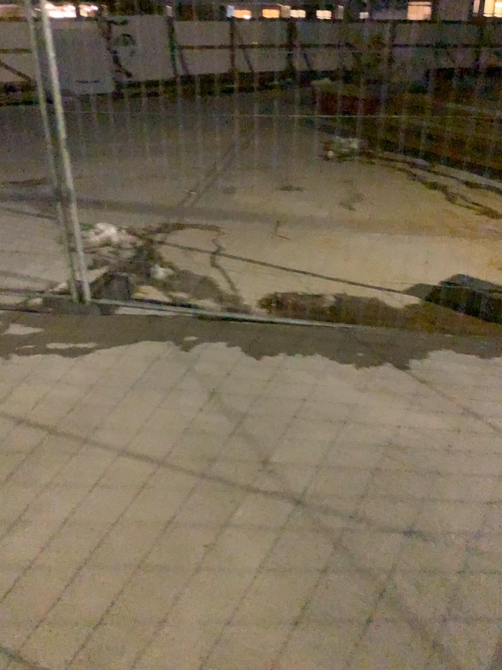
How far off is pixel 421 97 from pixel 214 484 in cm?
206

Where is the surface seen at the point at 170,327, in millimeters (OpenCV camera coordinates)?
(-490, -3, 3408)

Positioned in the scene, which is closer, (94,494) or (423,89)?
(94,494)

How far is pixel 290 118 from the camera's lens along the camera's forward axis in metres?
2.90

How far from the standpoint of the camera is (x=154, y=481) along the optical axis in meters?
2.12

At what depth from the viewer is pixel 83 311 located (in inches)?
147

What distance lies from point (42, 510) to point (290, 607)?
3.21 feet

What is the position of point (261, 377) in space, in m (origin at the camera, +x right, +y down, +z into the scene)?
(0.06, 0.25, 2.78)

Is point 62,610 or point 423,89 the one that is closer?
point 62,610

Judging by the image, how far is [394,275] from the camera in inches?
175

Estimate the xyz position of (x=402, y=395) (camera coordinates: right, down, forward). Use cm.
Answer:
(71, 31, 258)

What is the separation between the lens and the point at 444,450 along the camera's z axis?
2209mm

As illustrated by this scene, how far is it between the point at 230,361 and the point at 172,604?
1477mm

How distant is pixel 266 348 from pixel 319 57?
4.91 ft

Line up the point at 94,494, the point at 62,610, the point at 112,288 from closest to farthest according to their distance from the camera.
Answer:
1. the point at 62,610
2. the point at 94,494
3. the point at 112,288

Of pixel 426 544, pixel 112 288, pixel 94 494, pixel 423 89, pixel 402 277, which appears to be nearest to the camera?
pixel 426 544

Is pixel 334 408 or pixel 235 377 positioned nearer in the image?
pixel 334 408

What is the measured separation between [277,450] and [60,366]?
1.41 metres

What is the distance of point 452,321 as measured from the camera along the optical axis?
12.0 feet

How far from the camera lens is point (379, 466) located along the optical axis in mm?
2137

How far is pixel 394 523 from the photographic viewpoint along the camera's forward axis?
186 cm

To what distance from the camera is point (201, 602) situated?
1622 millimetres

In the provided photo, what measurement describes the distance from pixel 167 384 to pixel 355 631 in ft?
5.03
